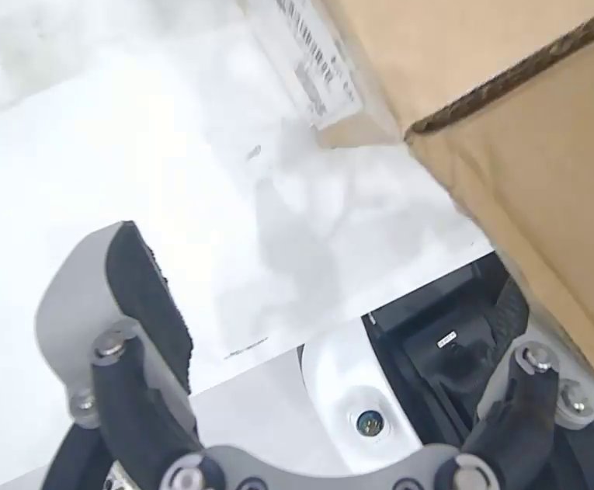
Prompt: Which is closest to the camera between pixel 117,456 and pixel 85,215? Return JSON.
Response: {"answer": "pixel 117,456"}

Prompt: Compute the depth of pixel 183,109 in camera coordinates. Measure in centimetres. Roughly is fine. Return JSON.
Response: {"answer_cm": 25}

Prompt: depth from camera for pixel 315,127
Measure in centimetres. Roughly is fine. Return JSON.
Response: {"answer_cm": 24}

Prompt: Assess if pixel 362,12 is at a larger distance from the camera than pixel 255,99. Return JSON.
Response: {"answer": false}

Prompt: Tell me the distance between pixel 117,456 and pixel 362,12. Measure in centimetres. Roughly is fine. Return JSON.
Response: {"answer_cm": 12}

